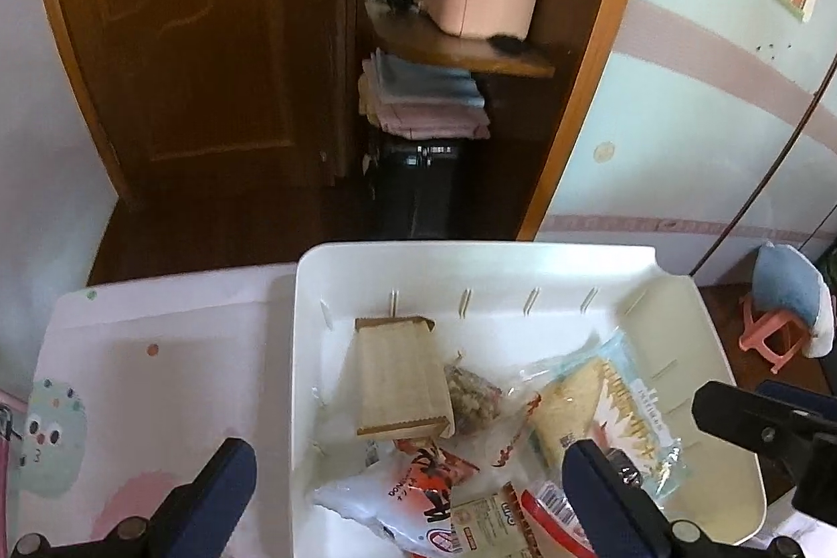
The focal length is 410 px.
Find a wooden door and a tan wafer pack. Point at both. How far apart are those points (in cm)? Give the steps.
Wooden door: pixel (193, 33), depth ≈ 80.5 cm
Tan wafer pack: pixel (401, 381), depth ≈ 27.3 cm
Gap across the image ≈ 103.9 cm
Depth gap = 80.5 − 27.3 = 53.2 cm
Total distance = √(gap across the image² + depth gap²) = √(103.9² + 53.2²) = 116.7 cm
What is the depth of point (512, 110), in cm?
77.7
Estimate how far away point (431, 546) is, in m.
0.214
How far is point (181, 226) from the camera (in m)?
1.237
